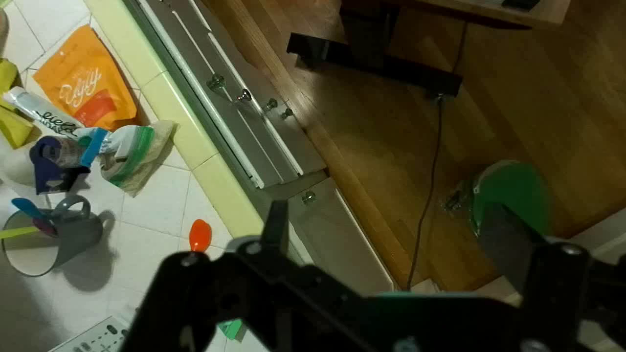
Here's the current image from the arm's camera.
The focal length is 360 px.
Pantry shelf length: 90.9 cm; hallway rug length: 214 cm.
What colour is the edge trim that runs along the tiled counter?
The counter's edge trim is yellow.
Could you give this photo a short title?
Kitchen counter from above
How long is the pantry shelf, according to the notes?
The pantry shelf is 90.9 cm long.
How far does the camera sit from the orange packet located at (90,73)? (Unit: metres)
Around 0.57 m.
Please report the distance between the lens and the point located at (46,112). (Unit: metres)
Around 0.49 m.
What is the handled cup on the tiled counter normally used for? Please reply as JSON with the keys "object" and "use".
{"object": "mug", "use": "holding drinks"}
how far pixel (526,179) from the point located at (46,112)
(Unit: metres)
Around 1.25 m.
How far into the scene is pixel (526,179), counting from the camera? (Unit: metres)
Around 1.16 m.
